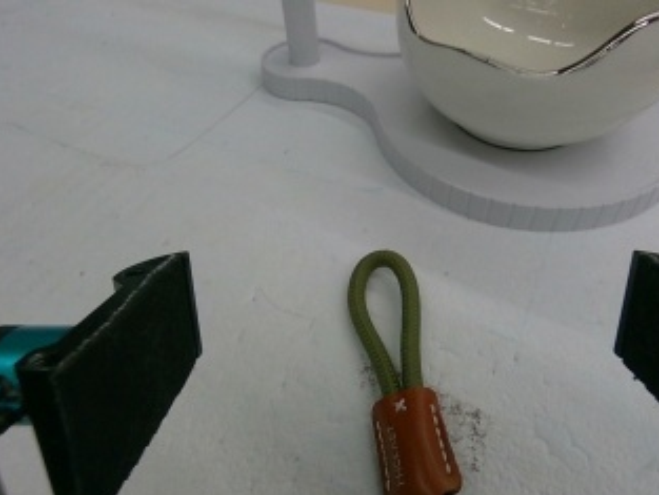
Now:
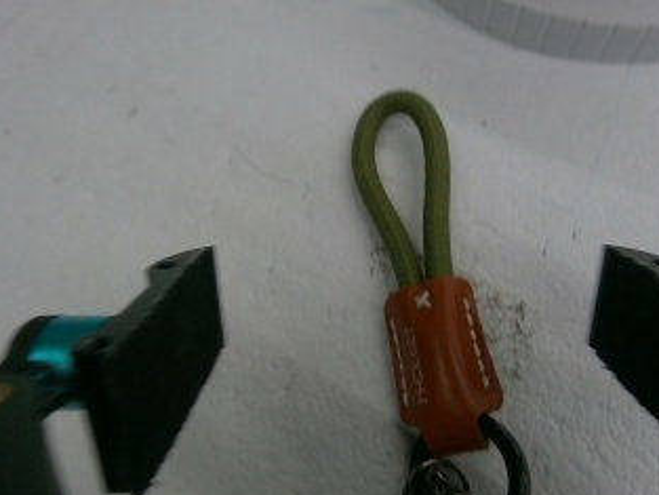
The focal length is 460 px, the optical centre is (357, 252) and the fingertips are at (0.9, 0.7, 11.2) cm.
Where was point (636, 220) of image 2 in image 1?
[561, 346]
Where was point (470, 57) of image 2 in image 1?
[435, 226]
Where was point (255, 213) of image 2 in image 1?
[273, 339]
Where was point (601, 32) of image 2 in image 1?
[526, 211]
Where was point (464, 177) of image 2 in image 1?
[432, 314]
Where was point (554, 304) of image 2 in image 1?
[502, 411]
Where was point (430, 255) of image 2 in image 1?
[406, 372]
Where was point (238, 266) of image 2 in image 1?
[259, 381]
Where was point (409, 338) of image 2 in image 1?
[390, 435]
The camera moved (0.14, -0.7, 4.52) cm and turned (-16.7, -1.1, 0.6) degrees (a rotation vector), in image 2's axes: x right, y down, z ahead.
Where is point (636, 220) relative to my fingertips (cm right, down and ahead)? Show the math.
Same point in image 1: (561, 346)
Lens distortion: small
Corrected for the turn = (561, 346) rotated by (16.7, 1.1, -0.6) degrees = (569, 209)
Shift in x = 569 - 636 = -67 px
Pixels from centre = 569 - 357 = 212 px
Depth = (focal length * move right - pixels from centre * move ahead) / shift = (460 * 0.14 - 212 * 4.52) / (-67) = (64.4 - 958.24) / (-67) = -893.84 / (-67) = 13.3 cm
Right of the camera = (x - centre x) * depth / focal length = (636 - 357) * 13.3 / 460 = 8.1 cm
Down from the camera = (y - centre y) * depth / focal length = (220 - 252) * 13.3 / 460 = -0.9 cm
Offset = (right, down, depth) - fingertips = (8.1, -0.9, 13.3) - (0.9, 0.7, 11.2) = (7.2, -1.6, 2.1) cm
Between the fingers? no
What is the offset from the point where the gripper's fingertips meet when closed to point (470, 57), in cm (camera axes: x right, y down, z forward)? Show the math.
Same point in image 1: (435, 226)
Lens distortion: small
Corrected for the turn = (435, 226) rotated by (16.7, 1.1, -0.6) degrees = (448, 84)
Shift in y = 84 - 57 = 27 px
Pixels from centre = 84 - 252 = -168 px
Depth = (focal length * move down - pixels from centre * move ahead) / shift = (460 * (-0.7) - (-168) * 4.52) / 27 = (-322 - (-759.36)) / 27 = 437.36 / 27 = 16.2 cm
Right of the camera = (x - centre x) * depth / focal length = (470 - 357) * 16.2 / 460 = 4.0 cm
Down from the camera = (y - centre y) * depth / focal length = (57 - 252) * 16.2 / 460 = -6.9 cm
Offset = (right, down, depth) - fingertips = (4.0, -6.9, 16.2) - (0.9, 0.7, 11.2) = (3.1, -7.6, 5.0) cm
Between the fingers? no
